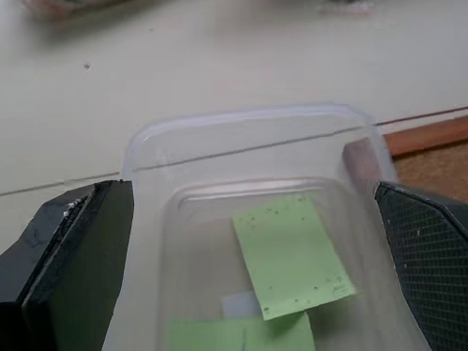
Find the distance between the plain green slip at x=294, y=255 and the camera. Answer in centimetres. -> ~20.5 centimetres
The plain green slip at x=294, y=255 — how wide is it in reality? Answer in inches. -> ~1.9 inches
